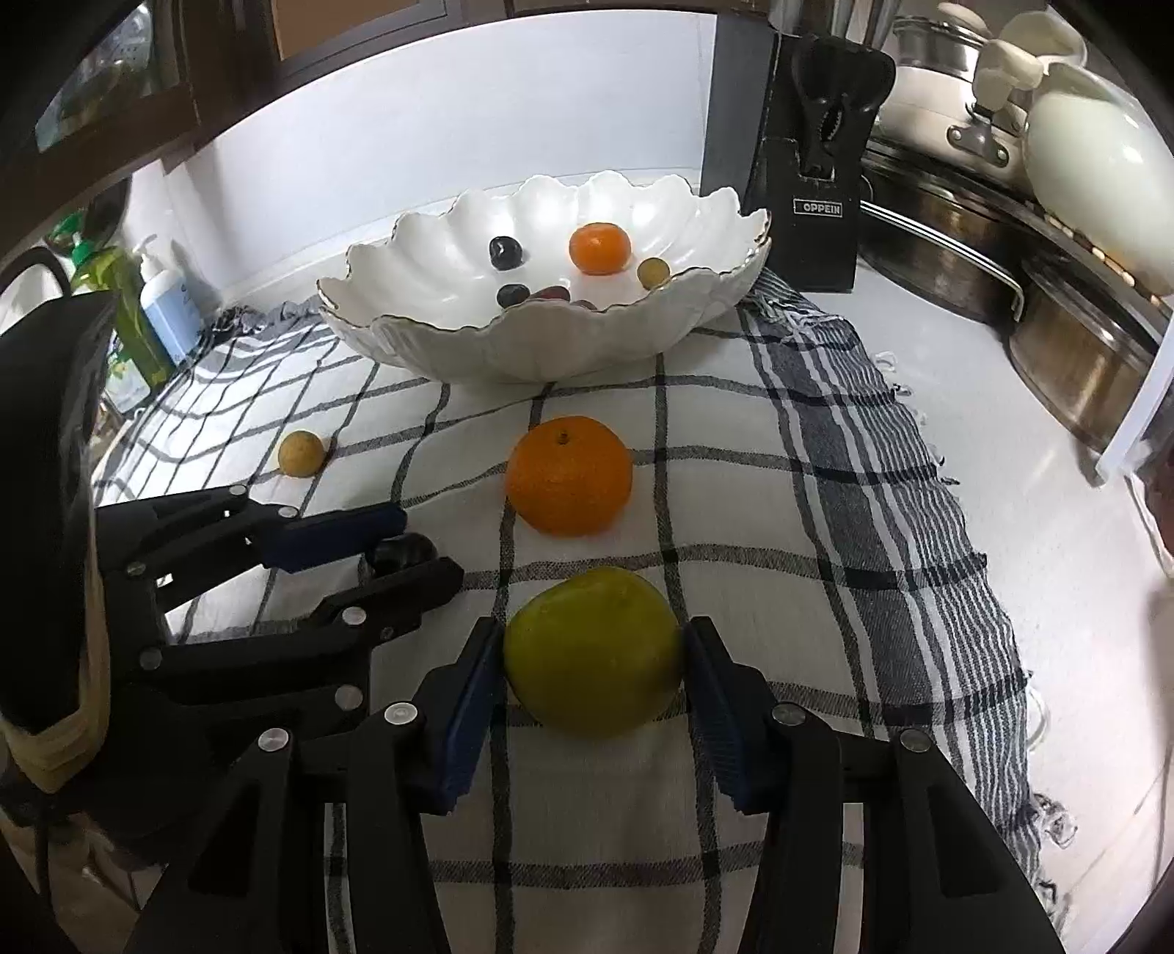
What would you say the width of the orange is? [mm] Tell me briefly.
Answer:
The real width of the orange is roughly 46 mm.
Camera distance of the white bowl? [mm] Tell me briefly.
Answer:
Measured from the camera, the white bowl is 178 mm away.
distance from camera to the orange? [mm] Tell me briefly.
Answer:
The z-distance from the camera to the orange is 152 mm.
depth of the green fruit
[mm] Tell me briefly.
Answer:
The range from the camera to the green fruit is 101 mm.
